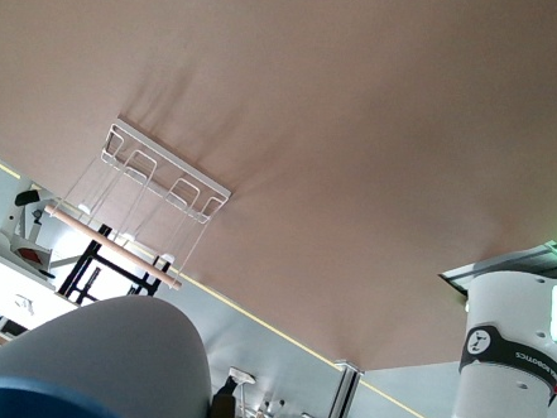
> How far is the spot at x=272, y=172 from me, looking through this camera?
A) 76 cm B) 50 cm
A
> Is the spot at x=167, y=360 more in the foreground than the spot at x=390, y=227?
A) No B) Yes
B
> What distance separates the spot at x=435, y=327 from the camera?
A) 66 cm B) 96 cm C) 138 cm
B
